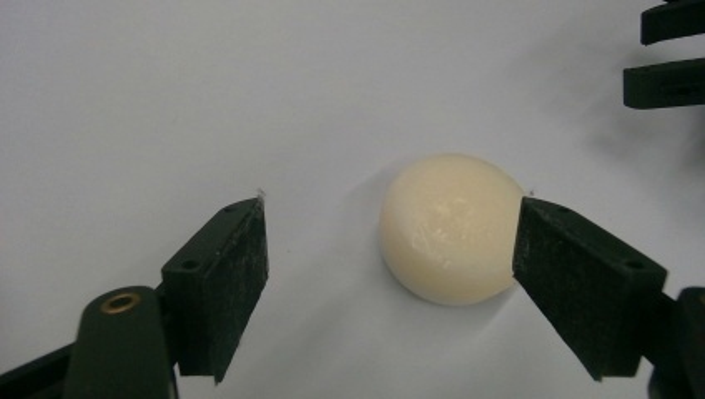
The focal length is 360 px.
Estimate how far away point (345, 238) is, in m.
0.178
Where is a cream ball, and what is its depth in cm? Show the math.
Position in the image: (449, 216)
Edges: (440, 303), (457, 155)
Span in pixels = √((457 − 440)² + (303 − 155)²) = 149 px
Actual span ≈ 6.6 cm
Depth = focal length × actual span / span in pixels = 360 × 6.6 / 149 = 15.9 cm
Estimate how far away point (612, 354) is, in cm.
6.7
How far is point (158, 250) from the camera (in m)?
0.168
